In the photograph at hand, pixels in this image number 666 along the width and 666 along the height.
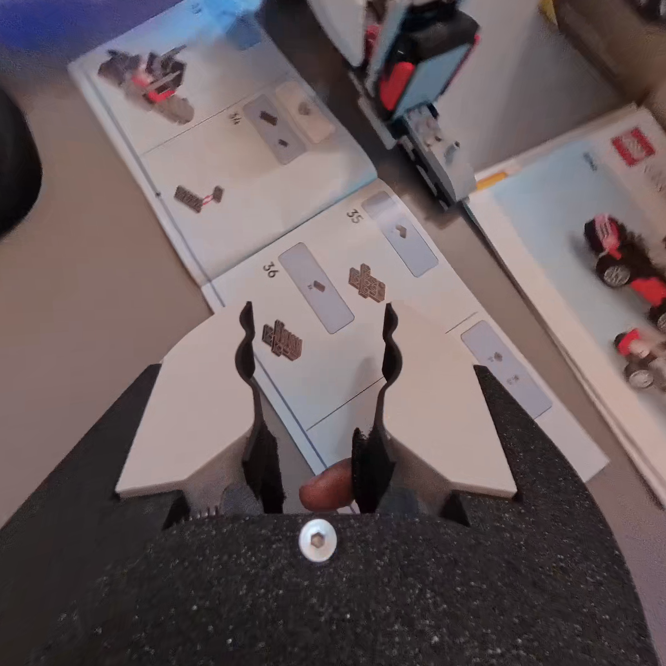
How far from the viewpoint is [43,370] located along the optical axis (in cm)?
17.5

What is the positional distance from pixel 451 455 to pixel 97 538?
2.65 inches

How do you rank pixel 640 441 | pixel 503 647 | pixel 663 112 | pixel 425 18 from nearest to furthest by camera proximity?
pixel 503 647 → pixel 425 18 → pixel 640 441 → pixel 663 112

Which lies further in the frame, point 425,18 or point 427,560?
point 425,18

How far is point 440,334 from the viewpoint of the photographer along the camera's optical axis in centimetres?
10.8

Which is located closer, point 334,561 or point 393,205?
point 334,561

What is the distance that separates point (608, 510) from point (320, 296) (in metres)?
0.18

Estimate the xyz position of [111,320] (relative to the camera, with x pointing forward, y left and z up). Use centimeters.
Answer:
(17.9, 12.8, 0.7)

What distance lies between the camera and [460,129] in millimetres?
197

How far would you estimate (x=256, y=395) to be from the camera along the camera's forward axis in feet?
0.27

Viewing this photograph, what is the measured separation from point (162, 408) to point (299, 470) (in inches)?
4.13

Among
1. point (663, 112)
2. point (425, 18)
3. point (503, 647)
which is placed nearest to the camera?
point (503, 647)

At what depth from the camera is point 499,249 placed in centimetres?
18.1

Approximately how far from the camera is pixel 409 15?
0.437 feet

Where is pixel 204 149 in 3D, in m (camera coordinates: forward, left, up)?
(0.196, 0.083, 0.118)

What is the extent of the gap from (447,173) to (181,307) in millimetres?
167

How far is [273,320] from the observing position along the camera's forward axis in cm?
17.7

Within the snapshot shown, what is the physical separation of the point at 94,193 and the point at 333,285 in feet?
0.53

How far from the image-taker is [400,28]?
135 mm

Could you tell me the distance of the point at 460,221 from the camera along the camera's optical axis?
0.614 feet

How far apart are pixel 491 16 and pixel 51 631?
1.115 ft

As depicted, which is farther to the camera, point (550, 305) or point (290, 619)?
point (550, 305)

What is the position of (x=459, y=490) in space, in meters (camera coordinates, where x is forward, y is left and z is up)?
(0.064, -0.025, -0.031)
